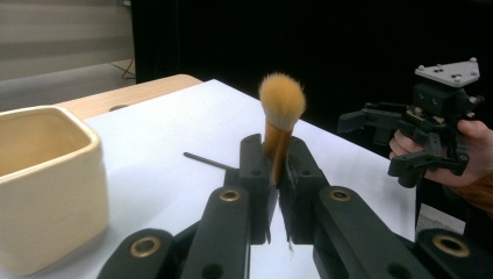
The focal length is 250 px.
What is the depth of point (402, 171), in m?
0.251
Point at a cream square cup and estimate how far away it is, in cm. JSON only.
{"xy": [54, 188], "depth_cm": 18.0}
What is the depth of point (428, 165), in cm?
25.4
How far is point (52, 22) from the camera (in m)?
1.224
